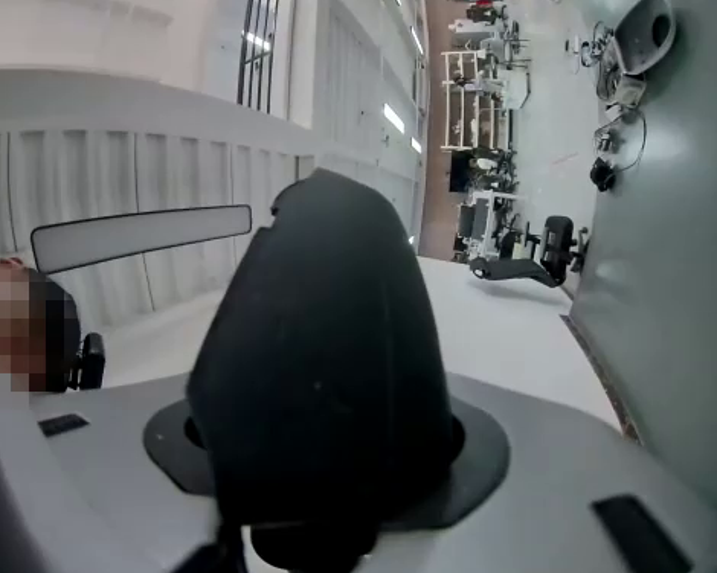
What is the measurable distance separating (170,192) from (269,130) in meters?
0.928

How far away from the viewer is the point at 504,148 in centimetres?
499.9

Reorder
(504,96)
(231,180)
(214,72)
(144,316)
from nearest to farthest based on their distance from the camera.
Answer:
(144,316) < (231,180) < (214,72) < (504,96)

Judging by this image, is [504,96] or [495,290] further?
[504,96]

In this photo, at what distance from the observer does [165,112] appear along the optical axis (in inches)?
31.43

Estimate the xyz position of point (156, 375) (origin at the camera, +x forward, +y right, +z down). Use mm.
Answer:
(773, -861, 429)

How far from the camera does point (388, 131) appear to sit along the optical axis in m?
3.822

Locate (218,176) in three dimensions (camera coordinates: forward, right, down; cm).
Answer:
(141.0, -104.7, -81.8)

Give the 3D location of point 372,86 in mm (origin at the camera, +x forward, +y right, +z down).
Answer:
(3143, 358, -3466)

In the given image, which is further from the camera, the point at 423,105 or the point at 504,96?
the point at 423,105

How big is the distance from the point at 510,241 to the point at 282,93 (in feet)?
9.871

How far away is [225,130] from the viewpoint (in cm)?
123.0

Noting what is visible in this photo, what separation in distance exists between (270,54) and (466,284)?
359.2 centimetres

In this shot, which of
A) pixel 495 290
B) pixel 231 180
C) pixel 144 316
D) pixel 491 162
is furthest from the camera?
pixel 491 162

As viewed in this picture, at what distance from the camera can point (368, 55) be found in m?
2.783

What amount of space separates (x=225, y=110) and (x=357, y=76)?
2768mm

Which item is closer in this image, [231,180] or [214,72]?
[231,180]

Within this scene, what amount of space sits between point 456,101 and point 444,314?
22.833 feet

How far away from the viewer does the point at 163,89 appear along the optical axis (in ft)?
2.207

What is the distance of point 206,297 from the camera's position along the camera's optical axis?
1.494 meters

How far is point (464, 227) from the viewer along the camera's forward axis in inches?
174.64

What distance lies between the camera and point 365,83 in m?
2.913

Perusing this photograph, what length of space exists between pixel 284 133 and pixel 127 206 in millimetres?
1361
